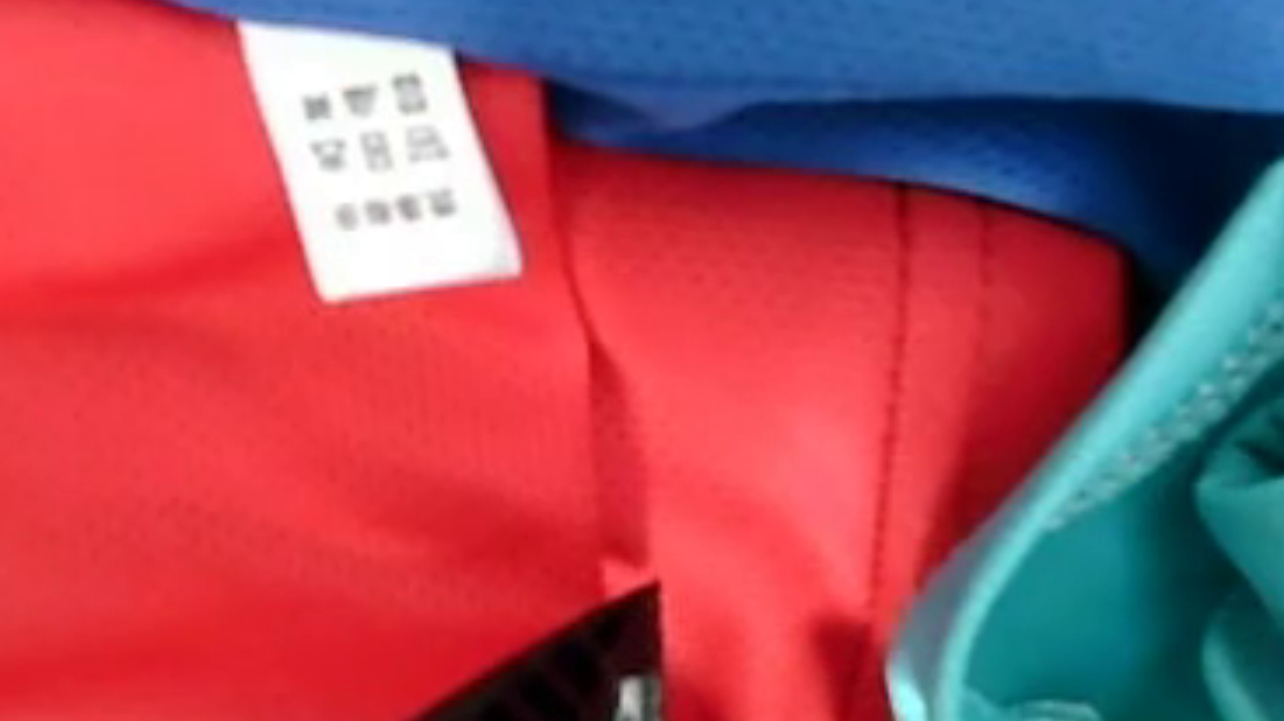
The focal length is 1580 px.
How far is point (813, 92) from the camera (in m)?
0.096
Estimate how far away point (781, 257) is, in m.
0.112
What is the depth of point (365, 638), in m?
0.119
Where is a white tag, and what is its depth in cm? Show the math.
Position in the image: (390, 187)
Edge pixels: (344, 31), (424, 288)
Span in pixels = √((424 - 344)² + (288 - 31)²) = 269 px
True span ≈ 1.6 cm
Distance from the camera = focal length · true span / span in pixels = 1580 · 1.6 / 269 = 9.4 cm
